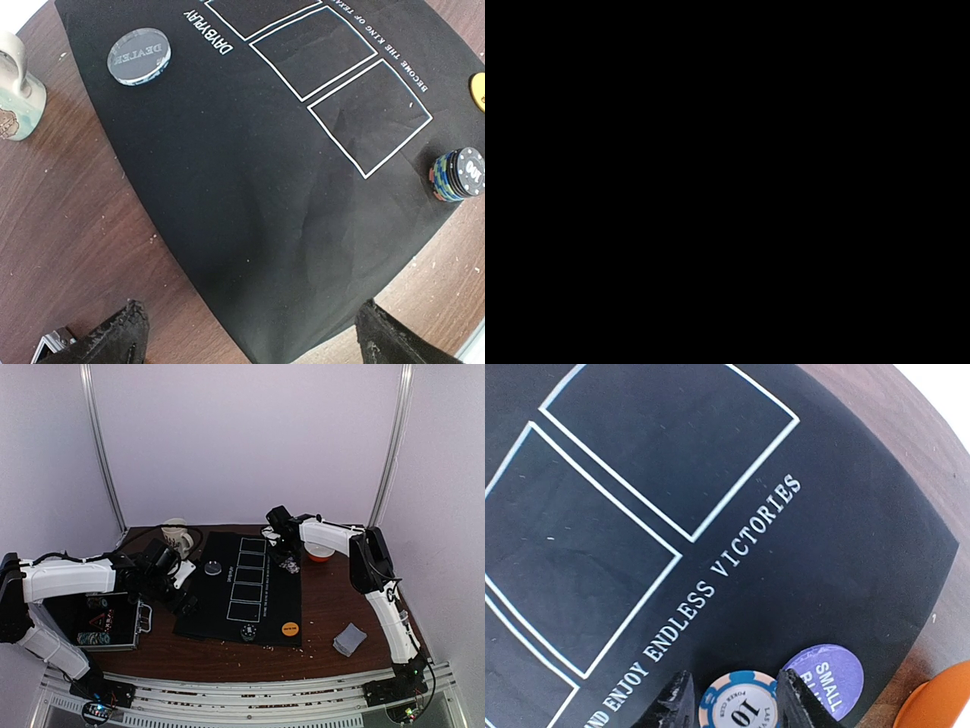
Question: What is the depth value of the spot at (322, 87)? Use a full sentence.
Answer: Along the camera's viewing axis, the spot at (322, 87) is 189 mm out.

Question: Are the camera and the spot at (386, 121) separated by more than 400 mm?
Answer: No.

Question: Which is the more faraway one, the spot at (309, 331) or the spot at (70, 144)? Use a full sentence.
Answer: Between the spot at (309, 331) and the spot at (70, 144), the one lying at greater depth is the spot at (70, 144).

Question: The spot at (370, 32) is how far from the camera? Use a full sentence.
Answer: The camera sees the spot at (370, 32) at a depth of 194 mm.

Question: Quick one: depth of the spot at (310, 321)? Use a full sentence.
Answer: The camera depth at the spot at (310, 321) is 162 mm.

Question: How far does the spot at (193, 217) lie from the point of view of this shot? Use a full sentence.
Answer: In camera coordinates, the spot at (193, 217) has a depth of 179 mm.

